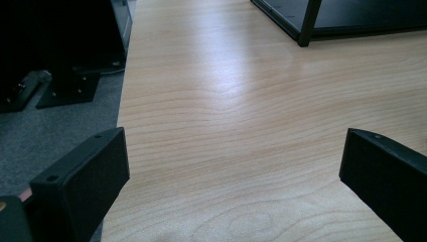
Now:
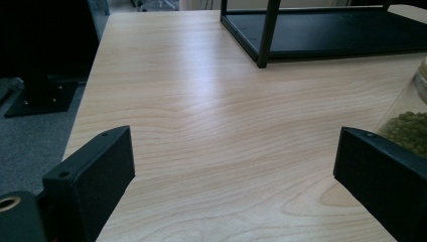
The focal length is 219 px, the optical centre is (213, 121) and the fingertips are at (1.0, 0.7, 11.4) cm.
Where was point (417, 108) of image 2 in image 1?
out of view
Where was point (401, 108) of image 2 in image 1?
out of view
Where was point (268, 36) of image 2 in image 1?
[313, 11]
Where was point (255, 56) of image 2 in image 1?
[296, 35]
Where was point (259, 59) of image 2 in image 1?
[300, 38]
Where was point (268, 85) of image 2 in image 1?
[313, 64]
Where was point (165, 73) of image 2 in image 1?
[202, 54]
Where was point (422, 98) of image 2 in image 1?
out of view
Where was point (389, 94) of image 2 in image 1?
out of view
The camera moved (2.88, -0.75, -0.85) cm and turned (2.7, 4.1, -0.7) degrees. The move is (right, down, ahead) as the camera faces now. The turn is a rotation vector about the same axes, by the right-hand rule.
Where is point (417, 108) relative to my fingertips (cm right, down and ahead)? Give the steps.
Match in image 1: out of view, so can't triangulate
Estimated depth ~ 12.6 cm
Right of the camera = (x - centre x) * depth / focal length = (417 - 213) * 12.6 / 219 = 11.7 cm
Down from the camera = (y - centre y) * depth / focal length = (108 - 121) * 12.6 / 219 = -0.7 cm
Offset = (right, down, depth) - fingertips = (11.7, -0.7, 12.6) - (1.0, 0.7, 11.4) = (10.7, -1.4, 1.2) cm
Would the fingertips close on that exact spot? no
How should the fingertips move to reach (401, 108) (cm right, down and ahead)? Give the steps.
Match in image 1: out of view, so can't triangulate
Estimated depth ~ 13.8 cm
Right of the camera ~ 12.0 cm
Down from the camera ~ -0.8 cm
Offset = (right, down, depth) - fingertips = (12.0, -0.8, 13.8) - (1.0, 0.7, 11.4) = (11.0, -1.5, 2.4) cm
Would the fingertips close on that exact spot? no
